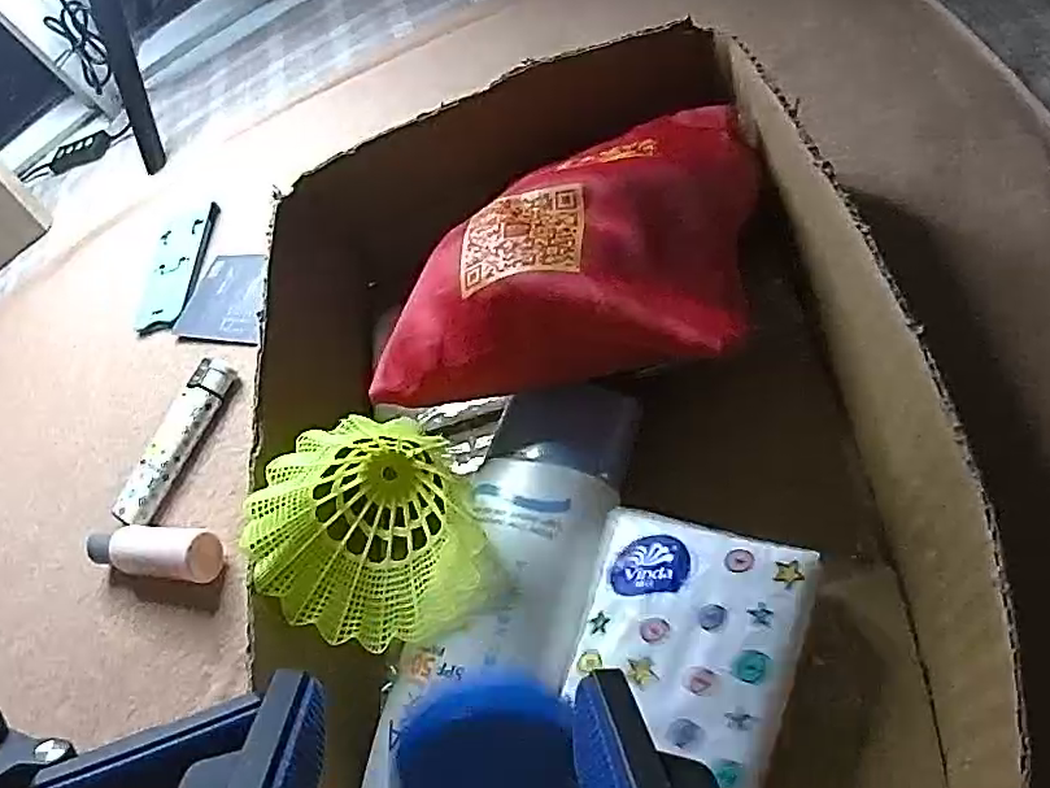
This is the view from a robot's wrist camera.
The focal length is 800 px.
[request] If I pad the canvas so the lighter @ (175, 456) ends up centred, which side needs the extra padding, right or left?
[reply] Left
[request] Would shifting the yellow shuttlecock @ (364, 547) a little to the right in the picture bring it closer to the red pouch @ (570, 261) there?
[reply] Yes
[request] After turning the image 90 degrees clockwise, is the yellow shuttlecock @ (364, 547) above or below the white sunscreen bottle @ (531, 521)?
[reply] Above
[request] Does the tissue pack @ (700, 625) fail to be farther from the camera than the lighter @ (175, 456)?
[reply] Yes
[request] If the two objects switched spots, which would shift right in the camera's view, the lighter @ (175, 456) or the white sunscreen bottle @ (531, 521)?
[reply] The lighter
[request] Suppose the image is a map with north at the bottom. Is the lighter @ (175, 456) north of the tissue pack @ (700, 625)?
[reply] No
